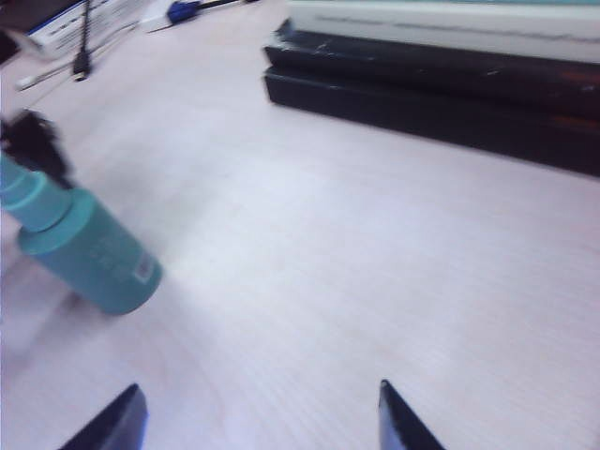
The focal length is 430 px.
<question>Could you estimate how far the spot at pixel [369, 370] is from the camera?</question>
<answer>206 mm</answer>
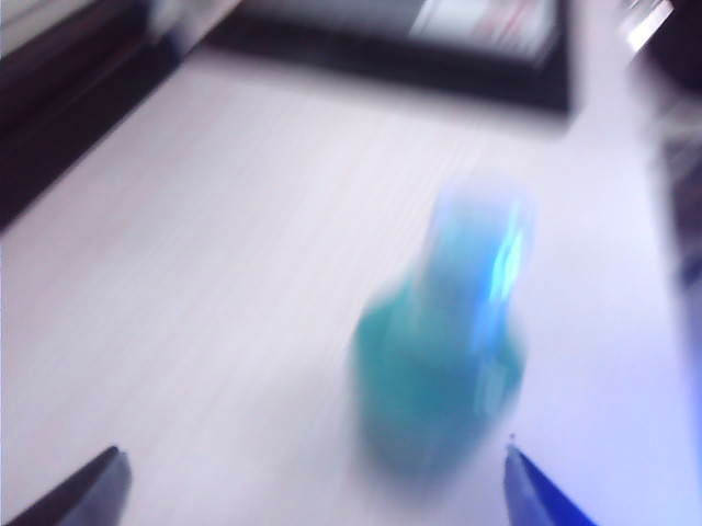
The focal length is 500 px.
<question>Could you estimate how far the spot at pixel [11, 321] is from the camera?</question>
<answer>213 mm</answer>
